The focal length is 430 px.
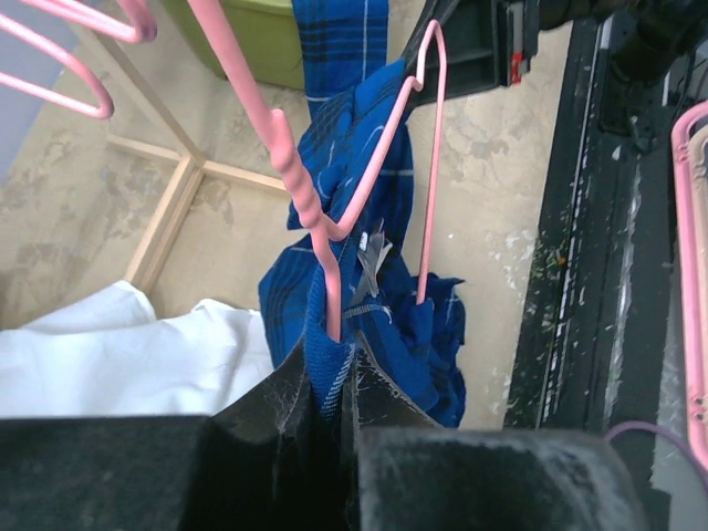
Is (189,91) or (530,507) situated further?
(189,91)

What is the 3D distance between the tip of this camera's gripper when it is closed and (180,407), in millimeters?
342

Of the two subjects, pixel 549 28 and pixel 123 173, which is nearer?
pixel 549 28

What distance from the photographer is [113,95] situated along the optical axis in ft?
1.989

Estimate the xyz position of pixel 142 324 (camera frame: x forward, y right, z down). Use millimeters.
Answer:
(471, -239, 61)

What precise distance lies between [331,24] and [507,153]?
260 millimetres

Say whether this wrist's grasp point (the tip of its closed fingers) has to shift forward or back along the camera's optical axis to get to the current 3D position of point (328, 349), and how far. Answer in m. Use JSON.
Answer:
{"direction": "back", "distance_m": 0.039}

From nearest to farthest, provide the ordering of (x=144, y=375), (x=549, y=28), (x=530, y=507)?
(x=530, y=507) → (x=549, y=28) → (x=144, y=375)

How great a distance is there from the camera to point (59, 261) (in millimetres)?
539

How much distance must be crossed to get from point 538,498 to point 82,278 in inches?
24.22

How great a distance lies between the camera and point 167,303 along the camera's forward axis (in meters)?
0.512

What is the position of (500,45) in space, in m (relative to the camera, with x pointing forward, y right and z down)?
(0.283, 0.094, -0.148)

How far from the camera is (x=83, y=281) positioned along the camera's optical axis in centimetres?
52.8

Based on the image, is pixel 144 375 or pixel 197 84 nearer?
pixel 144 375

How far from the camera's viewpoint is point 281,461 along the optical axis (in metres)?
0.048

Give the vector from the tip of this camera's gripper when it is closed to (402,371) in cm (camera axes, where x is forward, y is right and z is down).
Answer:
(2.5, 2.5, 1.6)

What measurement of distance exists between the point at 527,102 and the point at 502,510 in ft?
2.009

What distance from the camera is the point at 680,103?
20.91 inches

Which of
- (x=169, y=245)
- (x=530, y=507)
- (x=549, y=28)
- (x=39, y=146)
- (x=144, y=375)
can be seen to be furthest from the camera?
(x=39, y=146)

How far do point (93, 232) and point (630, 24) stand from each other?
2.466 feet

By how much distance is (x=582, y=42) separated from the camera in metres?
0.571

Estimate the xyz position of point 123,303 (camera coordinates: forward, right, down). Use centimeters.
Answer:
(46.7, -25.8, 3.8)

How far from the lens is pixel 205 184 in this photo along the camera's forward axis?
55.4 centimetres

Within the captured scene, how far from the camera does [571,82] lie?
55.8 cm

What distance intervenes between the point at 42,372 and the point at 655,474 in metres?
0.598

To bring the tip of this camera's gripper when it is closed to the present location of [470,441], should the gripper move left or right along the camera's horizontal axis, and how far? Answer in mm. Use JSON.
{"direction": "right", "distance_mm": 17}

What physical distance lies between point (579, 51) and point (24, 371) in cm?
75.0
